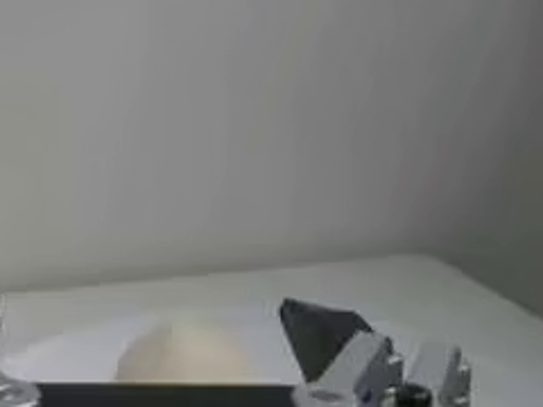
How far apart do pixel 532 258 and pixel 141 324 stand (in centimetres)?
43.9

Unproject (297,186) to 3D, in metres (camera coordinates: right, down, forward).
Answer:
(0.020, -0.016, 0.699)

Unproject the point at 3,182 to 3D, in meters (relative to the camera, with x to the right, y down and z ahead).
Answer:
(-0.228, -0.017, 0.614)

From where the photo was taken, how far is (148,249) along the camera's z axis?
66.4 centimetres

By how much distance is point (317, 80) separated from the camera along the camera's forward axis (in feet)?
2.240

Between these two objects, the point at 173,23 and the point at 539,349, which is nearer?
the point at 539,349

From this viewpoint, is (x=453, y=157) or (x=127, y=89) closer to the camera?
(x=127, y=89)

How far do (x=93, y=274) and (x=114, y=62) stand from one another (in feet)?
0.612

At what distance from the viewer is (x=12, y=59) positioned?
0.591 m

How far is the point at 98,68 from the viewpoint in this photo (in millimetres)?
618

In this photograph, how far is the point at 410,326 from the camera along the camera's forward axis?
1.839ft

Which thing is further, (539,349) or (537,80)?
(537,80)

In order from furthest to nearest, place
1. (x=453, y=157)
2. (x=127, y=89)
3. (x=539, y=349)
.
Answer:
(x=453, y=157) > (x=127, y=89) > (x=539, y=349)

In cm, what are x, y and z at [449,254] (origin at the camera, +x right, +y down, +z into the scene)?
(16.2, 4.6, 76.8)

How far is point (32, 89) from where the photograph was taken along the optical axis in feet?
1.977

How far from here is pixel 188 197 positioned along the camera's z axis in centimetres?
66.8

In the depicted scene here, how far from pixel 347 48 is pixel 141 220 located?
0.238 meters

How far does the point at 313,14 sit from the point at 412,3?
94 millimetres

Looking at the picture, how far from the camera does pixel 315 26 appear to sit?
0.671 metres

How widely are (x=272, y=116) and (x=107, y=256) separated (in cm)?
19.2

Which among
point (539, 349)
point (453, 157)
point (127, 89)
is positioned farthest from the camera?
point (453, 157)

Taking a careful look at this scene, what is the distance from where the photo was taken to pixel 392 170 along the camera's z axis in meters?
0.729

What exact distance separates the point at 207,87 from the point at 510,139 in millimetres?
299
